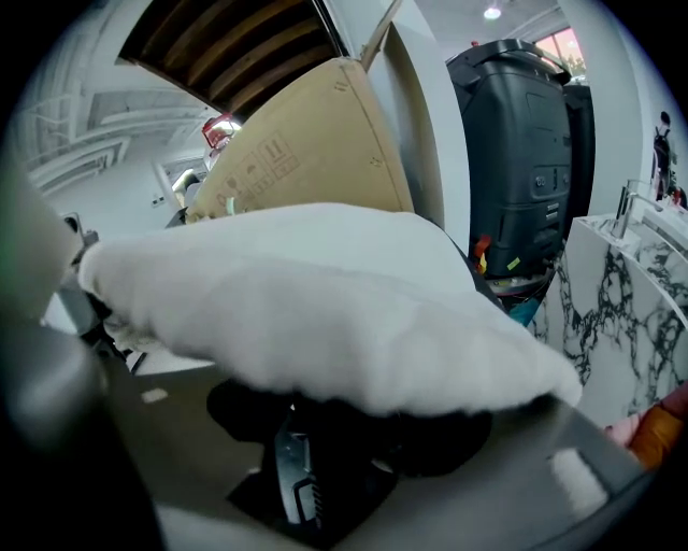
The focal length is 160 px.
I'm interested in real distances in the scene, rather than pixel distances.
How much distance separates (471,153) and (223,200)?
2.631 ft

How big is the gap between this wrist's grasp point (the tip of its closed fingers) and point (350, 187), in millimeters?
249

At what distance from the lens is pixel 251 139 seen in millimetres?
203

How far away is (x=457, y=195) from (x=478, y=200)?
0.222 m

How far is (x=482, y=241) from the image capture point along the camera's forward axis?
1.846 feet

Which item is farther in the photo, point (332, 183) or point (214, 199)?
point (214, 199)

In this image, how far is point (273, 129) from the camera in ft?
0.630

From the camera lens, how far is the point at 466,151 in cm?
33.1

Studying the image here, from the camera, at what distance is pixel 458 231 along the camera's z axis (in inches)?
18.82

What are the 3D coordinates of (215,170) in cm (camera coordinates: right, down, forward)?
(-26.7, -20.9, 24.5)

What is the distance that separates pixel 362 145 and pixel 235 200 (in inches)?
10.98

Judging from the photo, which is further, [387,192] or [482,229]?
[482,229]

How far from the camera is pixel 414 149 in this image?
1.721ft

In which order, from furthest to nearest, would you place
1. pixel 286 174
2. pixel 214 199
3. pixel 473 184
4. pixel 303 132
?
1. pixel 473 184
2. pixel 214 199
3. pixel 286 174
4. pixel 303 132

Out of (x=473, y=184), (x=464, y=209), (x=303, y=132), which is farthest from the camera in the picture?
(x=473, y=184)

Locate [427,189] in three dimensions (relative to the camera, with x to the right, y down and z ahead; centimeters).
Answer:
(31.2, -32.0, 54.8)

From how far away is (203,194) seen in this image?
0.939 ft

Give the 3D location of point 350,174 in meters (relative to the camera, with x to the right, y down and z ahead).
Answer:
(0.008, -0.160, 0.241)

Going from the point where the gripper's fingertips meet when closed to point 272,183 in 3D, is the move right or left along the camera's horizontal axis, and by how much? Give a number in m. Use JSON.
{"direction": "left", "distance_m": 0.129}

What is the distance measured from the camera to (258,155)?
8.81 inches

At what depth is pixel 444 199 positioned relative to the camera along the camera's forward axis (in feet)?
1.398

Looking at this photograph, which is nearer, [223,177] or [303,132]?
[303,132]

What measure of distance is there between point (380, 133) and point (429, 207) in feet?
1.586

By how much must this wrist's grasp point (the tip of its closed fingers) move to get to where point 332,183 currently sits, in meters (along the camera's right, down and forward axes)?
(-0.016, -0.205, 0.148)

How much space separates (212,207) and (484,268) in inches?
38.40

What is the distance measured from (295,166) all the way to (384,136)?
15.0cm
